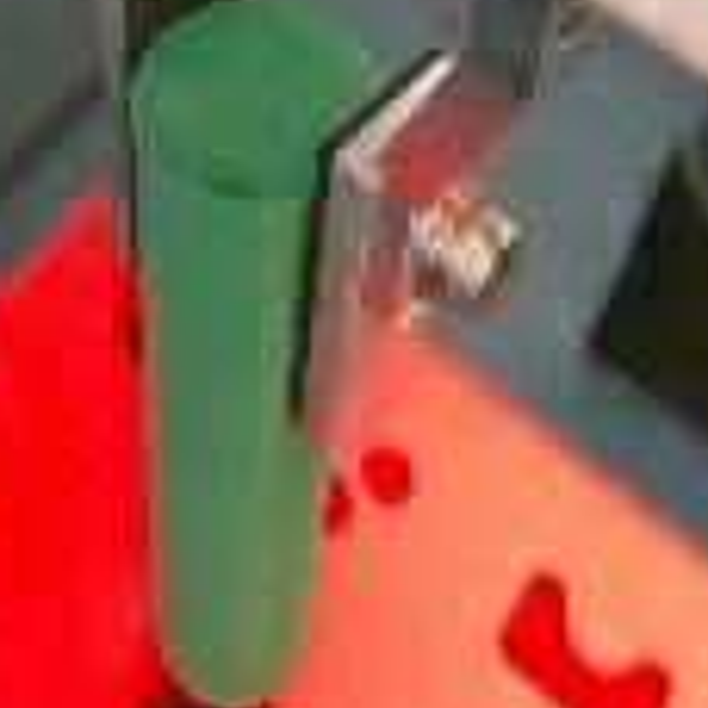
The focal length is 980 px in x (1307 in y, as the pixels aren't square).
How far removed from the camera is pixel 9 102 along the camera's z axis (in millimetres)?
378

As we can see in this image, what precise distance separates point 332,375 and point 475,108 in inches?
1.20

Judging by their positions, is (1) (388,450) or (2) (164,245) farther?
(1) (388,450)

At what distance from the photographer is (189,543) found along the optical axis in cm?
15.9

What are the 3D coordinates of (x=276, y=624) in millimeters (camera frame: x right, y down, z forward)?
(-14, 37, 174)

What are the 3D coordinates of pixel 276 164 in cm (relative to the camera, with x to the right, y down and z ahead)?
(-1.0, -1.7, 12.2)

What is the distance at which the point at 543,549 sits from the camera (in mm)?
278

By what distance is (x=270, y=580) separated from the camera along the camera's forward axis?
164 millimetres

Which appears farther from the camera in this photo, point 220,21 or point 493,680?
point 493,680

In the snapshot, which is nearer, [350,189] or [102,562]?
[350,189]

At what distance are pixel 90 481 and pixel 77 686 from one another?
0.154ft

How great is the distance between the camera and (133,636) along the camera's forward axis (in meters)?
0.24

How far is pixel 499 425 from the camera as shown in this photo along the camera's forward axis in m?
0.30

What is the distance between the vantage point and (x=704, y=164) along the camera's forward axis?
16.87 inches

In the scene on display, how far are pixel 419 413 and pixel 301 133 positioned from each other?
0.568 ft

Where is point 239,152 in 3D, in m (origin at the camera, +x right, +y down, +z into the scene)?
(-0.014, -0.019, 0.123)

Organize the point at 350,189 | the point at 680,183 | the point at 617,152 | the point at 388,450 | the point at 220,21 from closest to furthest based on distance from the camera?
the point at 350,189, the point at 220,21, the point at 388,450, the point at 680,183, the point at 617,152

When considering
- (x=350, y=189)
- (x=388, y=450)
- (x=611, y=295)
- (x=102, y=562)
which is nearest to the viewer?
(x=350, y=189)

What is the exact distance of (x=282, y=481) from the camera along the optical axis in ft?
0.49

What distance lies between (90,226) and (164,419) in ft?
0.57

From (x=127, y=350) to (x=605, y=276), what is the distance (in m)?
0.21

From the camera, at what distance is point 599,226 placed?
424 mm
